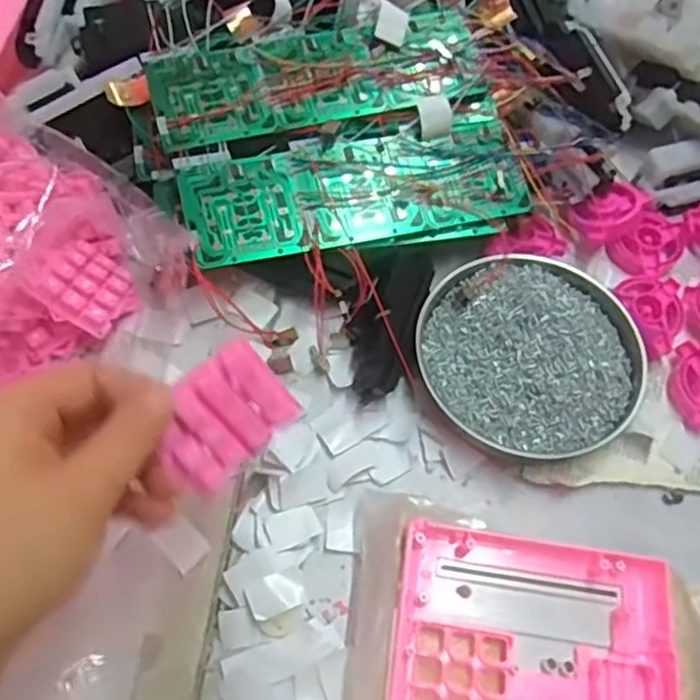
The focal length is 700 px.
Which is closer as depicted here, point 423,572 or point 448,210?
point 423,572

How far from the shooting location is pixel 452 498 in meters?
0.405

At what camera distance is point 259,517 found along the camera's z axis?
0.390 meters

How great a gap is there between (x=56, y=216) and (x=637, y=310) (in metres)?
0.367

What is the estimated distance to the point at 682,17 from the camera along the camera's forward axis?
479mm

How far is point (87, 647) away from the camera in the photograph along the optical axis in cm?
35.3

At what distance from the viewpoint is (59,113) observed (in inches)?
17.62

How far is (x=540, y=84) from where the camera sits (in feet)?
1.568

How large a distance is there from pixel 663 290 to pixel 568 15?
0.853ft

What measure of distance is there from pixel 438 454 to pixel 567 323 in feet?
0.381

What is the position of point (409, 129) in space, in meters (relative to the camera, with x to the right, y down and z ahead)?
(0.038, -0.142, 0.450)

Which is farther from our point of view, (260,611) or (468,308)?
(468,308)

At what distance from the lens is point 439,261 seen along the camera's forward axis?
481 millimetres

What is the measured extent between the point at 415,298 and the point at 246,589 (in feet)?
0.647

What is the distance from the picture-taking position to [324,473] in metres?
0.404

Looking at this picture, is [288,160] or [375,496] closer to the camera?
[375,496]

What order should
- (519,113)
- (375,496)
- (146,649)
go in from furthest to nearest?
1. (519,113)
2. (375,496)
3. (146,649)

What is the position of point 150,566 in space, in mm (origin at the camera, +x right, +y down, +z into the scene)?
(-106, 115, 366)

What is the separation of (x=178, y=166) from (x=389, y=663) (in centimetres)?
30.3

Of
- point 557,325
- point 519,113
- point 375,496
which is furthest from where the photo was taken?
point 519,113

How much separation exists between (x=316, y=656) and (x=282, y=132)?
0.305 meters

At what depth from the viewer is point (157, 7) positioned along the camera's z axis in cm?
47.2

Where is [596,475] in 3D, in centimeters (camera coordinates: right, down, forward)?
(14.4, 7.4, 40.8)
